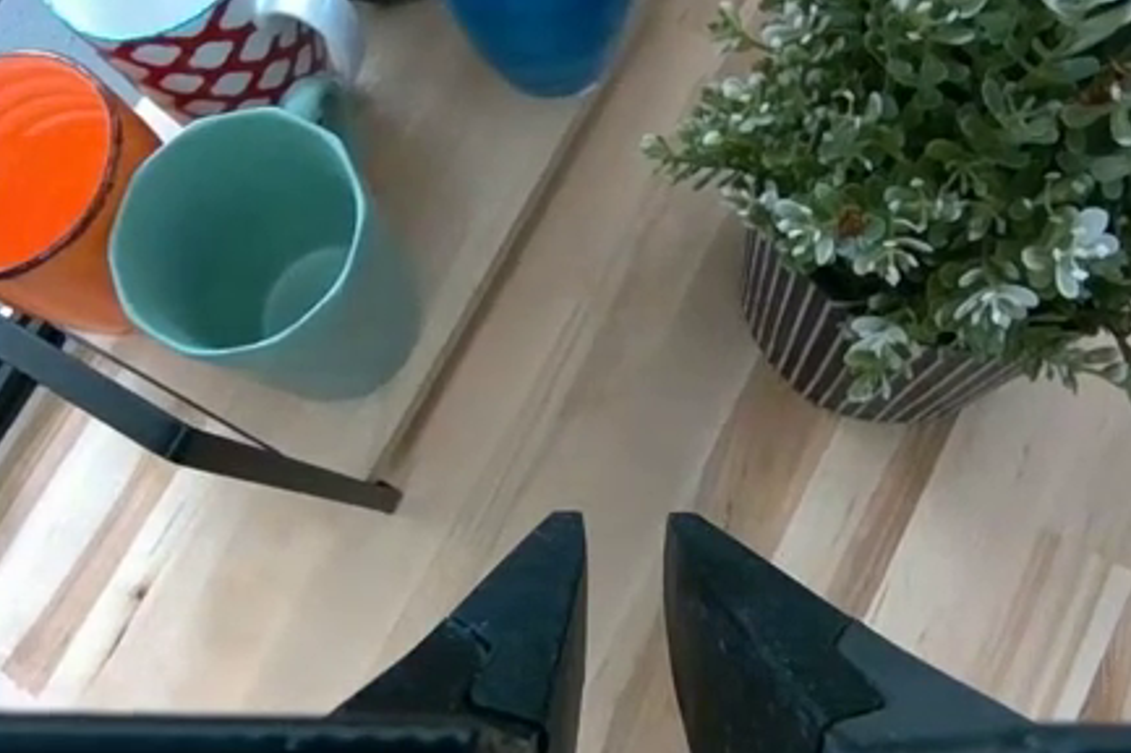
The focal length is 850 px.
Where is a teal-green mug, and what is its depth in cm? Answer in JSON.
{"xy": [257, 265], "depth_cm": 34.8}
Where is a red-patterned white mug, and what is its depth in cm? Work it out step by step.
Location: (218, 27)
Endpoints: (66, 22), (359, 22)
Size in pixels = 359 − 66 = 293 px
Actual size ≈ 10.0 cm
Depth = focal length × actual size / size in pixels = 850 × 10.0 / 293 = 29.0 cm
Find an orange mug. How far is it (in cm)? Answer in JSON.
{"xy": [24, 145], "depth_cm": 30.6}
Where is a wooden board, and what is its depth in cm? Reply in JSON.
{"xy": [1111, 555], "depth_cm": 34.8}
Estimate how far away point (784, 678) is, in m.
0.07
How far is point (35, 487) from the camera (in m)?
0.42
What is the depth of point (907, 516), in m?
0.36
